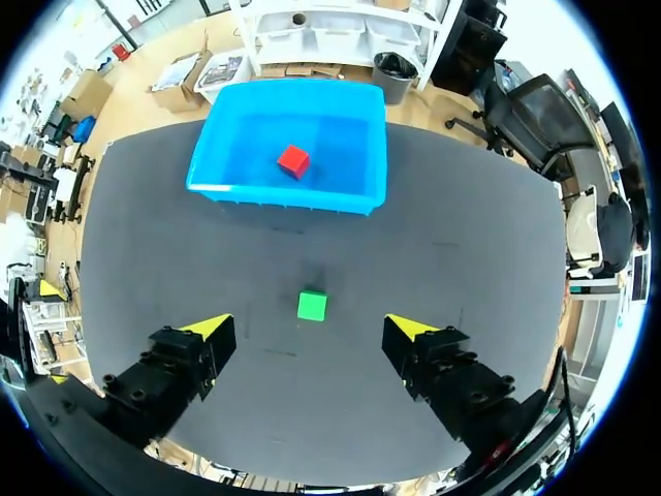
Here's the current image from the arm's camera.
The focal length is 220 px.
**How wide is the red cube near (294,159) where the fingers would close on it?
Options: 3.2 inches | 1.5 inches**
1.5 inches

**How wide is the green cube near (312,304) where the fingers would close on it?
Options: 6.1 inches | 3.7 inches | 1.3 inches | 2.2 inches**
1.3 inches

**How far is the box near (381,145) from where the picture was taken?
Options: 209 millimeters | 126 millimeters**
209 millimeters

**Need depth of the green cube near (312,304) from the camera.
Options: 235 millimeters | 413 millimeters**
235 millimeters

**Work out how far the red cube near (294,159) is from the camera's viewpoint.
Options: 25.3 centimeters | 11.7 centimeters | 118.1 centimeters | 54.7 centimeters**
25.3 centimeters

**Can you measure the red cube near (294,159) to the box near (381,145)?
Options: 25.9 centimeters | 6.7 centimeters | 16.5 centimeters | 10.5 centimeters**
10.5 centimeters

